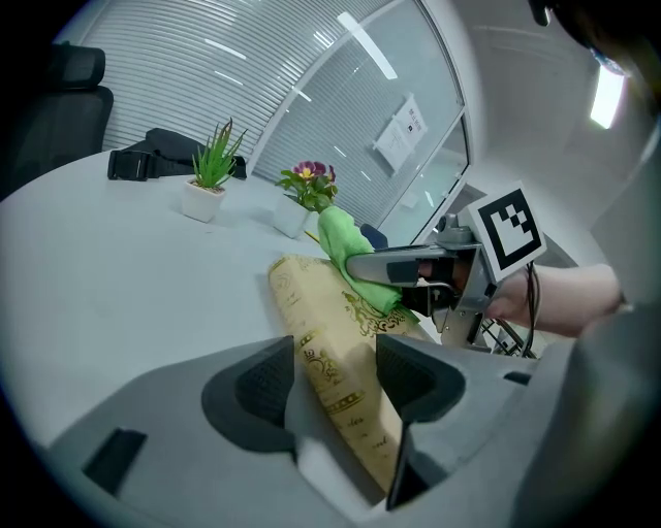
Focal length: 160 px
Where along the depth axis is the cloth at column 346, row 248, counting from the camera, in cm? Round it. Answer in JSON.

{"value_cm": 17}

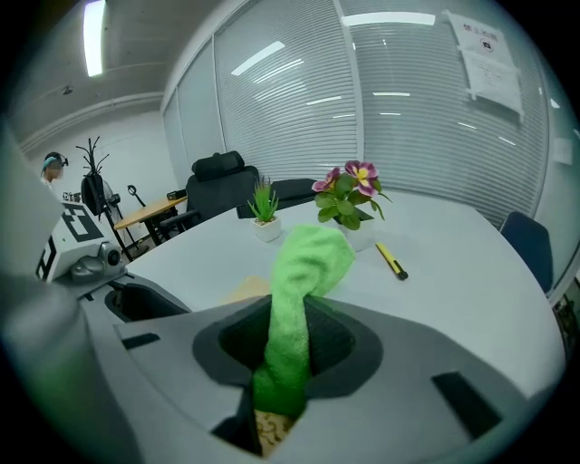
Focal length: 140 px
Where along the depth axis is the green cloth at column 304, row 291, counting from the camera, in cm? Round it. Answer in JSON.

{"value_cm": 10}

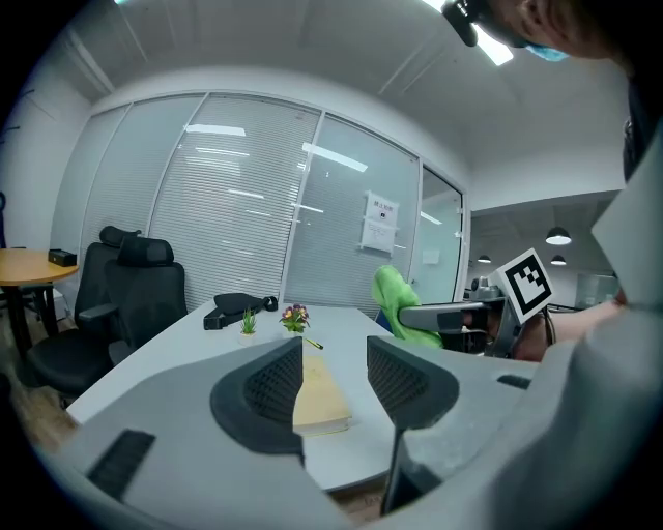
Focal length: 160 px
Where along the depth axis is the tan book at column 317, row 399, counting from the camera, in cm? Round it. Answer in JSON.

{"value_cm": 27}

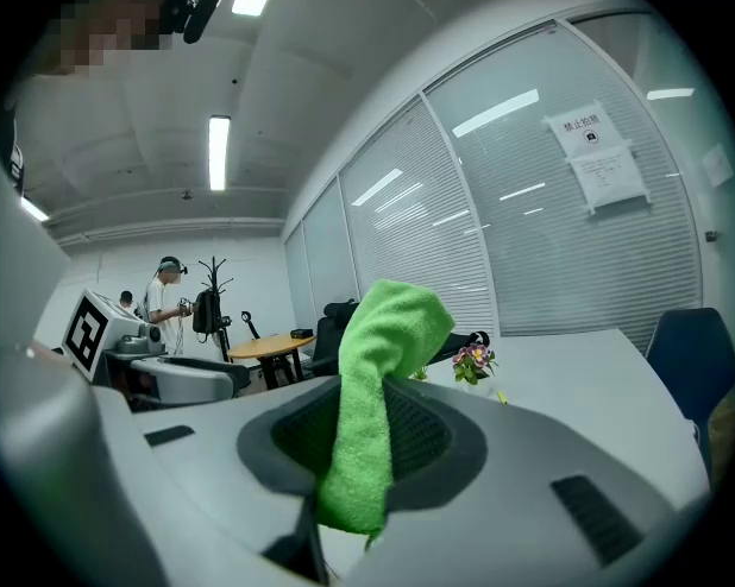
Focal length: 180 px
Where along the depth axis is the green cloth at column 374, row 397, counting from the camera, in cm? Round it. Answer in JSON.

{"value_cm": 9}

